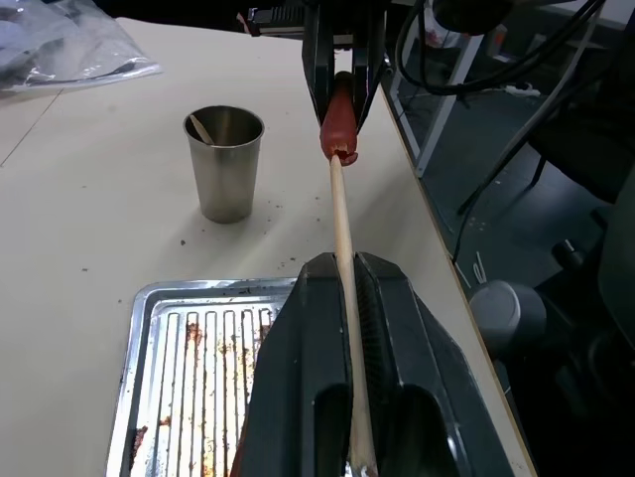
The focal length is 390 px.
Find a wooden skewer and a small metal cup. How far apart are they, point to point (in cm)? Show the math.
Wooden skewer: pixel (362, 447), depth: about 6.7 cm
Small metal cup: pixel (225, 166), depth: about 28.7 cm
Offset in the image plane: about 11.6 cm
Depth offset = 28.7 - 6.7 = 22.0 cm
Distance = sqrt(offset in the image plane^2 + depth offset^2) = sqrt(11.6^2 + 22.0^2) = 24.9 cm
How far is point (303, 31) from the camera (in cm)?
21.1
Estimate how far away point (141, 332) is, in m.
0.244
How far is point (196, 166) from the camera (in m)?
0.300
